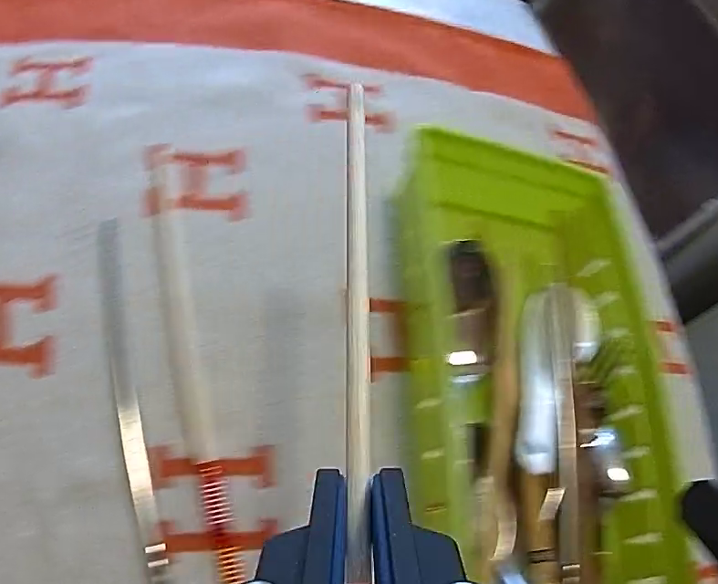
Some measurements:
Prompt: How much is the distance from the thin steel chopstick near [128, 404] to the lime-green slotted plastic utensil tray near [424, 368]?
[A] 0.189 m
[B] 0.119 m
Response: B

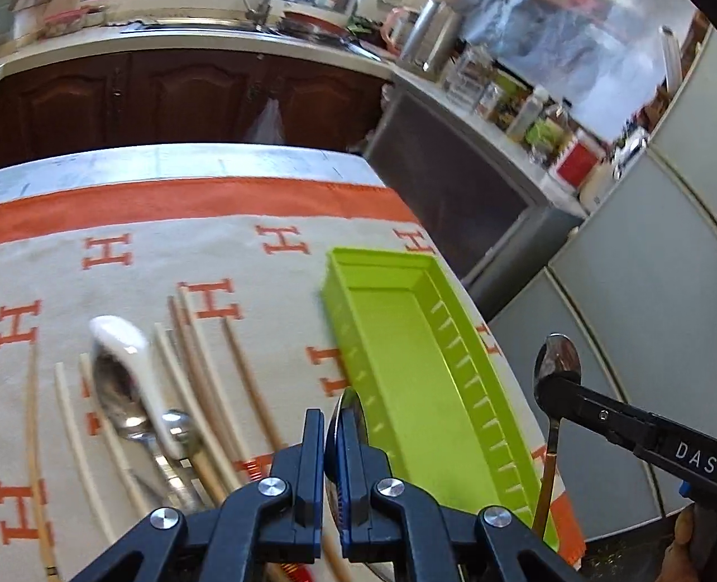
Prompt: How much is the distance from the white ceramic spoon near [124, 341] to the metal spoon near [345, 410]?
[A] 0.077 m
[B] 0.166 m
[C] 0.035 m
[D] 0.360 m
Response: B

